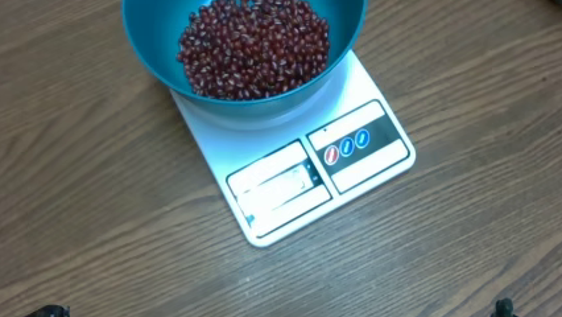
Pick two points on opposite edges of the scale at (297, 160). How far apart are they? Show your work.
Actual size ≈ 15.2 cm
Edges: (213, 172), (376, 86)
Apparent size = √((376 − 213)² + (172 − 86)²) = 184 px
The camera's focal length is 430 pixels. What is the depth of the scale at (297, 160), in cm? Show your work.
Distance = focal length × actual size ÷ apparent size = 430 × 15.2 ÷ 184 = 35.5 cm
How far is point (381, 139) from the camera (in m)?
0.349
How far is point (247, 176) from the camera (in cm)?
34.1
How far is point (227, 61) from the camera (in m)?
0.338
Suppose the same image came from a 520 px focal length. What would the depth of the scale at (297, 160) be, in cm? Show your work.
Distance = focal length × actual size ÷ apparent size = 520 × 15.2 ÷ 184 = 43.0 cm
